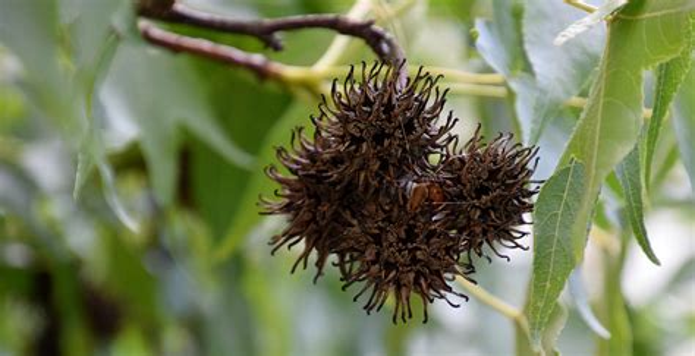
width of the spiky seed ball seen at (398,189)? 57 millimetres
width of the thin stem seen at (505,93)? 2 millimetres
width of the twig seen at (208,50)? 5 millimetres
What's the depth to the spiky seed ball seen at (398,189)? 383 millimetres
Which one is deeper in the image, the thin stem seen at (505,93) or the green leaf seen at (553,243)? the thin stem
